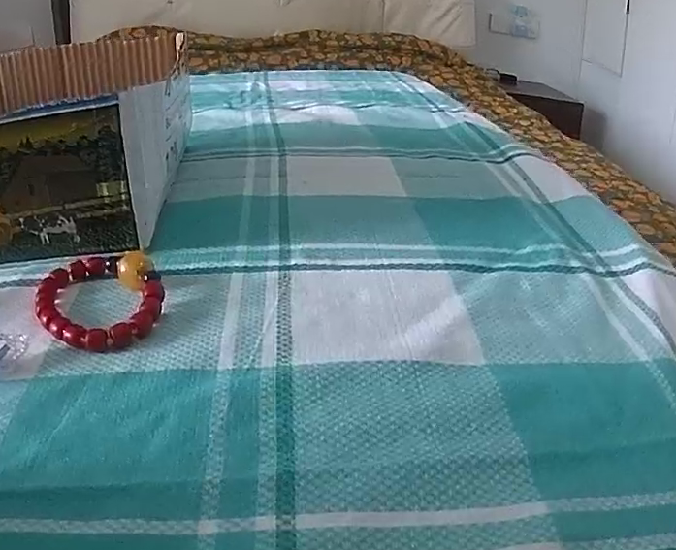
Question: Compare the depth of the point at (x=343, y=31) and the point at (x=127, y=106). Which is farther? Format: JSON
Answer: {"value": "point at (x=343, y=31)"}

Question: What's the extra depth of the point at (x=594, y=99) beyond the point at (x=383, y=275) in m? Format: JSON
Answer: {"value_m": 2.35}

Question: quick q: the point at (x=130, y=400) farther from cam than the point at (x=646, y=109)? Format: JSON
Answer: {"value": false}

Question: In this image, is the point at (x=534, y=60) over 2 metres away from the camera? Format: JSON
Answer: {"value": true}

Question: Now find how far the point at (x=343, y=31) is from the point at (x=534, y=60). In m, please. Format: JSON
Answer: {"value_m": 0.99}

